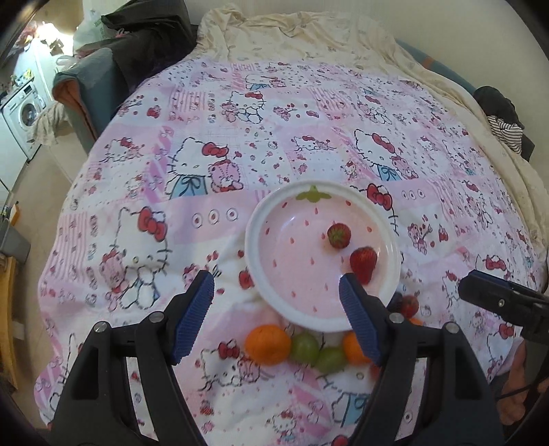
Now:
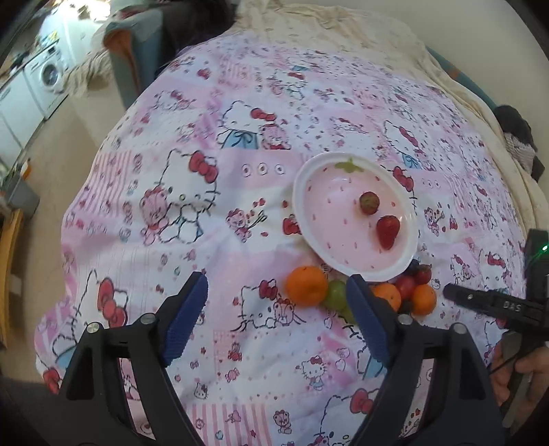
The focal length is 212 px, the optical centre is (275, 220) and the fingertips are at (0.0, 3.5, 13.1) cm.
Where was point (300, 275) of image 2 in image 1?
[256, 338]
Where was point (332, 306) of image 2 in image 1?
[300, 359]
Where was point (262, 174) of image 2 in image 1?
[214, 223]
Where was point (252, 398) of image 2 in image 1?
out of view
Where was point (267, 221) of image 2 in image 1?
[222, 276]
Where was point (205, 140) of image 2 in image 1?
[153, 192]
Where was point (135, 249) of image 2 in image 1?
[101, 315]
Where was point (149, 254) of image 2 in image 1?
[113, 321]
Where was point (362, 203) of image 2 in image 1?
[330, 238]
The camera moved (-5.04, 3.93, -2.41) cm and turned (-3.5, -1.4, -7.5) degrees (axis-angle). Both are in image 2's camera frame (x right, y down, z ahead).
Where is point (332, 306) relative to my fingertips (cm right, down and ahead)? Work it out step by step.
In image 1: (300, 359)
Lens distortion: too large to triangulate
Depth ≈ 20.9 cm
Right of the camera ≈ 6.1 cm
Down from the camera ≈ 9.3 cm
Offset = (right, down, depth) − fingertips = (6.1, 9.3, 20.9) − (0.0, 3.5, 13.1) = (6.1, 5.8, 7.8) cm
Between the fingers? no
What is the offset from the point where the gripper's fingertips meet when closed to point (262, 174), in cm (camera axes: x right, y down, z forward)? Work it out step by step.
In image 1: (214, 223)
Lens distortion: small
Without the rotation = (214, 223) rotated by (3.5, 1.4, 7.5) degrees = (220, 202)
Shift in x = 220 − 262 = -42 px
Pixels from centre = 220 − 275 = -55 px
Depth = (focal length × move right − pixels from centre × move ahead) ÷ shift = (212 × (-5.04) − (-55) × (-2.41)) ÷ (-42) = (-1068.48 − 132.55) ÷ (-42) = -1201.03 ÷ (-42) = 28.6 cm
Right of the camera = (x − centre x) × depth ÷ focal length = (262 − 275) × 28.6 ÷ 212 = -1.8 cm
Down from the camera = (y − centre y) × depth ÷ focal length = (174 − 220) × 28.6 ÷ 212 = -6.2 cm
Offset = (right, down, depth) − fingertips = (-1.8, -6.2, 28.6) − (0.0, 3.5, 13.1) = (-1.8, -9.7, 15.5) cm
Between the fingers? no
